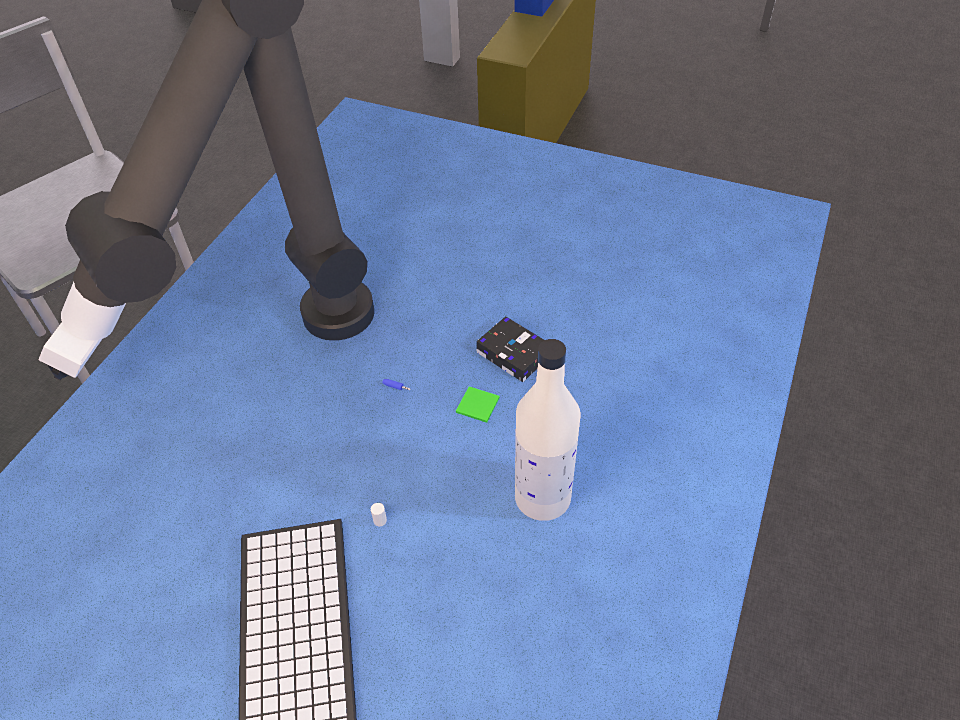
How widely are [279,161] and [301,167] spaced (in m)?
0.03

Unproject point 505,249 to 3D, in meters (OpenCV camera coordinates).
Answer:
(0.044, -0.192, 1.445)

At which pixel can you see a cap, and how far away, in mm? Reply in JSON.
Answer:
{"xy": [378, 514], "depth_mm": 1076}

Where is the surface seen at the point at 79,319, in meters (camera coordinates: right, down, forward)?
(-0.474, -0.048, 0.984)

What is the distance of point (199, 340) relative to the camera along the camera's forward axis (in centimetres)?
132.3

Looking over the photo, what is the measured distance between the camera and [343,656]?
0.97 metres

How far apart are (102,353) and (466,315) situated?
5.179 feet

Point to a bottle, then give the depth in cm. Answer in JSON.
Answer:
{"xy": [546, 439], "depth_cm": 95.7}

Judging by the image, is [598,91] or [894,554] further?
[598,91]

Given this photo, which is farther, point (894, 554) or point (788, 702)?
point (894, 554)

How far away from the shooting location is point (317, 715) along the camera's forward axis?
928 mm

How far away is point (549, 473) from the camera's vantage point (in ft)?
3.32

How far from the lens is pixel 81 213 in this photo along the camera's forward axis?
3.002 feet

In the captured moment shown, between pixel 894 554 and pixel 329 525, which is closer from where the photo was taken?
pixel 329 525

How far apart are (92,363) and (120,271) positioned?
67.97 inches

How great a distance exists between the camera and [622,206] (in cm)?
151.2

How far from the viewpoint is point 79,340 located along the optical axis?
1.01 m

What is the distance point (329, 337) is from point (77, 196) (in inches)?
51.51

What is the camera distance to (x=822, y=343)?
7.978ft
